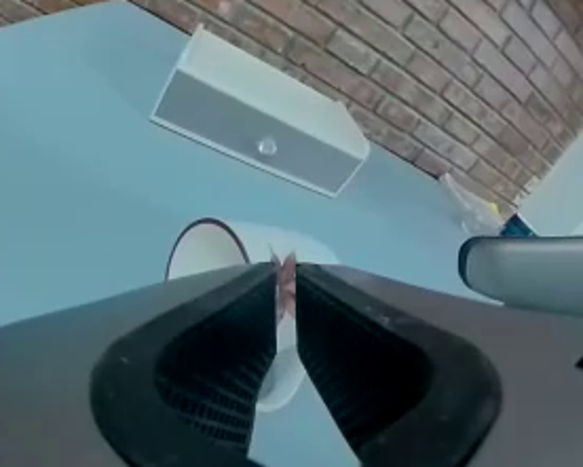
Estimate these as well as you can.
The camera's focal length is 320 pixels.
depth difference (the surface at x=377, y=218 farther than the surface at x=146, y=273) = 24.1 centimeters
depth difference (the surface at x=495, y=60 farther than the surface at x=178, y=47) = 14.2 centimeters
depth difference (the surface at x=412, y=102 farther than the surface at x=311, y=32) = 12.2 centimeters
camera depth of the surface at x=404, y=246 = 43.3 centimeters
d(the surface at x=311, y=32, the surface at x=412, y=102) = 28.3 centimeters
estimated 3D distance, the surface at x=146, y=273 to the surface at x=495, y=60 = 78.7 centimeters
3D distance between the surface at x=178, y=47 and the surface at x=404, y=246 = 46.3 centimeters
